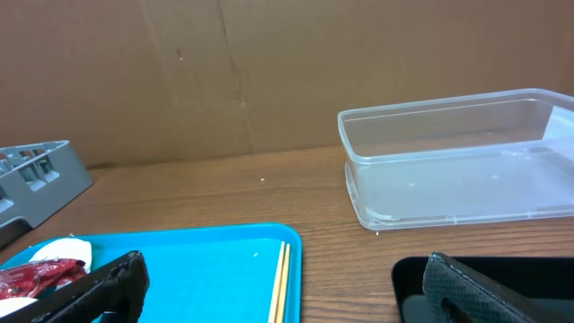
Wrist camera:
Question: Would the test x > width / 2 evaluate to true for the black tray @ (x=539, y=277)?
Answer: Yes

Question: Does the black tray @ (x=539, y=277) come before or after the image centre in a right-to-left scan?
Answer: Before

